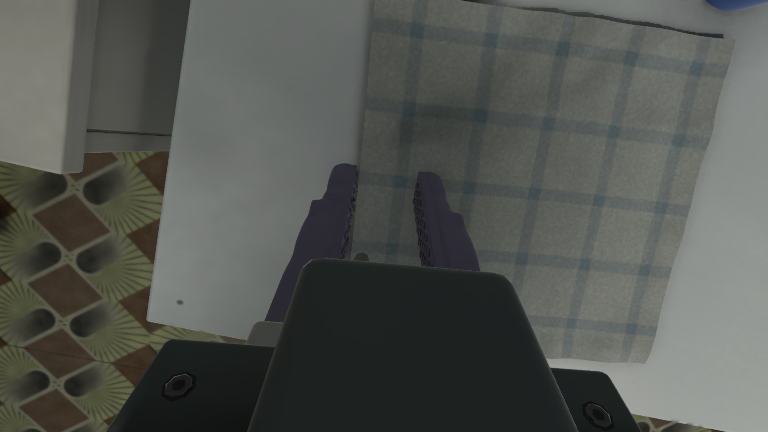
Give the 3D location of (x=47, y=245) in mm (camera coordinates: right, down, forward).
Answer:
(-1081, 95, 1119)

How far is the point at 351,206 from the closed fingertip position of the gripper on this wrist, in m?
0.04

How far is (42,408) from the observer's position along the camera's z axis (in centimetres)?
122.7

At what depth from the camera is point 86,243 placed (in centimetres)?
112.5

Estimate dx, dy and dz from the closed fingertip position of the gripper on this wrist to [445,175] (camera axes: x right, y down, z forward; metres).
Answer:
(0.037, -0.010, 0.050)

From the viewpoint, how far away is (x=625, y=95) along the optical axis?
0.22 m

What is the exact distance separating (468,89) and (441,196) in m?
0.10

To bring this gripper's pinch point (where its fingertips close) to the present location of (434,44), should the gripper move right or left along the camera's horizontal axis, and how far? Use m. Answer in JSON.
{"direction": "right", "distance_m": 0.029}

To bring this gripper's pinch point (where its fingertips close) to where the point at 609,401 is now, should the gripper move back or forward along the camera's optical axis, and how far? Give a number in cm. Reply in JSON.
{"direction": "back", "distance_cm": 10.8}

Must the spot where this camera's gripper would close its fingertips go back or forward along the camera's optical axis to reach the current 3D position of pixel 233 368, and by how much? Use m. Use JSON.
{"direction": "back", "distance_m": 0.110}

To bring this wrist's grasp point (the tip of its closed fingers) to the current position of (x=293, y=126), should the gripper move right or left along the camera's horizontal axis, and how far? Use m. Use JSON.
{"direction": "left", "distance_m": 0.056}

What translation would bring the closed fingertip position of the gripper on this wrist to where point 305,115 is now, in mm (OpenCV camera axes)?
(-49, -45, 43)

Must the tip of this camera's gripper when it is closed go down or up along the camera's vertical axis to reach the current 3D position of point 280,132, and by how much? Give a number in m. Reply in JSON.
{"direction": "up", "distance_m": 0.035}

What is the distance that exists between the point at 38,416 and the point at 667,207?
6.138ft

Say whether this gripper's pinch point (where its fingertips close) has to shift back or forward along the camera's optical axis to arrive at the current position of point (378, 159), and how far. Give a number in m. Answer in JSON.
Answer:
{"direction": "forward", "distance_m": 0.046}

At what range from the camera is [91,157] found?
1.08 metres

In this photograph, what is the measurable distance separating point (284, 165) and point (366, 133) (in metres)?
0.06

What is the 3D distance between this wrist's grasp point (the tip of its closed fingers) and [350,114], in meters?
0.07

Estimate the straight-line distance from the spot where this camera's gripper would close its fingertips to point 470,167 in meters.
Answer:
0.07

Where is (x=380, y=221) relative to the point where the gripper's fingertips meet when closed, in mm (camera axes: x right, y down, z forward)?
(-3, 19, 54)
